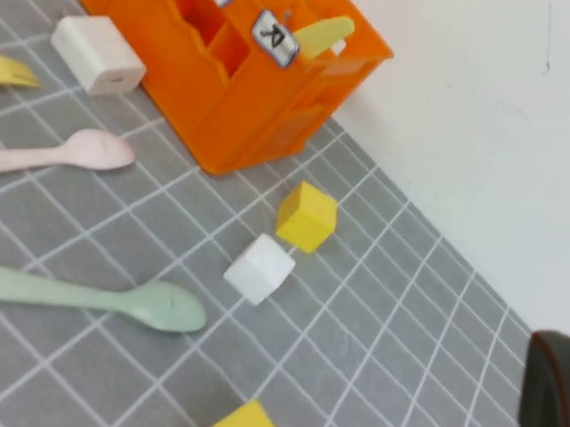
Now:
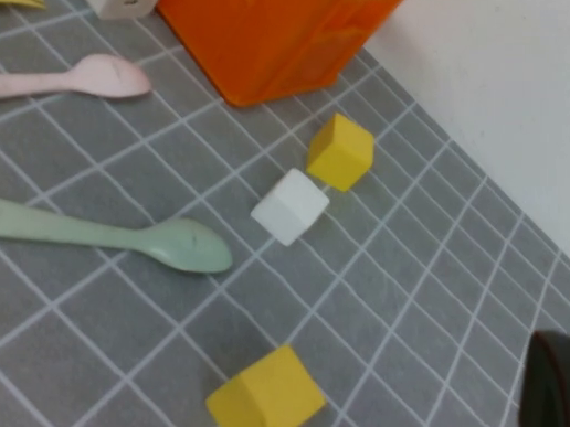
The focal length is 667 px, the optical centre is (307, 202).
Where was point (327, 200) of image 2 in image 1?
[293, 263]
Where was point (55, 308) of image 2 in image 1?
[48, 365]
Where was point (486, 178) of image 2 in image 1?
[441, 237]
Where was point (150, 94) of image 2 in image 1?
[134, 164]
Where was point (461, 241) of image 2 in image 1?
[416, 298]
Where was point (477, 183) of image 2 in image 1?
[432, 243]
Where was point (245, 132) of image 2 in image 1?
[220, 199]
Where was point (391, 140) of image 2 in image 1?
[354, 203]
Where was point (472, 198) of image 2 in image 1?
[427, 256]
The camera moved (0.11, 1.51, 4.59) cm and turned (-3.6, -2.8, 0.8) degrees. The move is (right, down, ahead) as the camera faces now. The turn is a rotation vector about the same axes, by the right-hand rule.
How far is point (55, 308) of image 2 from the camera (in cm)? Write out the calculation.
Same point in image 1: (48, 365)
Lens distortion: small
Without the rotation = (48, 365) rotated by (3.6, 2.8, -0.8) degrees = (90, 322)
Parallax in x = 90 - 55 = 35 px
Pixels from centre = 90 - 307 = -217 px
Depth = (focal length × move right - pixels from centre × move ahead) / parallax = (667 × 0.11 - (-217) × 4.59) / 35 = (73.37 - (-996.03)) / 35 = 1069.4 / 35 = 30.6 cm
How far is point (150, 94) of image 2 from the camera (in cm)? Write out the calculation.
Same point in image 1: (134, 164)
Lens distortion: small
Without the rotation = (134, 164) rotated by (3.6, 2.8, -0.8) degrees = (167, 125)
Parallax in y = 125 - 94 = 31 px
Pixels from centre = 125 - 202 = -77 px
Depth = (focal length × move down - pixels from centre × move ahead) / parallax = (667 × 1.51 - (-77) × 4.59) / 31 = (1007.17 - (-353.43)) / 31 = 1360.6 / 31 = 43.9 cm
